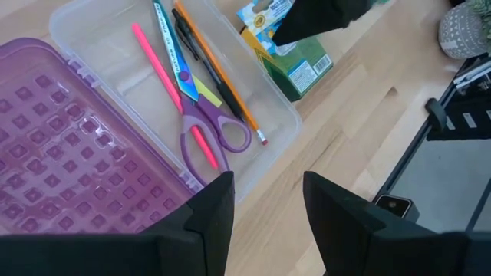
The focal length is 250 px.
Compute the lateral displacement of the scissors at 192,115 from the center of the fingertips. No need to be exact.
That's 0.06m to the left.

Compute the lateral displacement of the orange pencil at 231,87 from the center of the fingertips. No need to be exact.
That's 0.03m to the left.

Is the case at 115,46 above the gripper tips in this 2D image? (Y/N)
Y.

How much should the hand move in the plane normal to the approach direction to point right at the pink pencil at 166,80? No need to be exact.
You'd move 0.09m to the left and 0.03m up.

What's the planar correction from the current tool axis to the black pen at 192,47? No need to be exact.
Move the gripper 0.07m to the left and 0.06m up.

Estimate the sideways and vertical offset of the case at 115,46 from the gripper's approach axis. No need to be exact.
The sideways and vertical offset from the gripper's axis to the case at 115,46 is 0.14m to the left and 0.06m up.

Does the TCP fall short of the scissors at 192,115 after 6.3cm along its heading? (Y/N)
Y

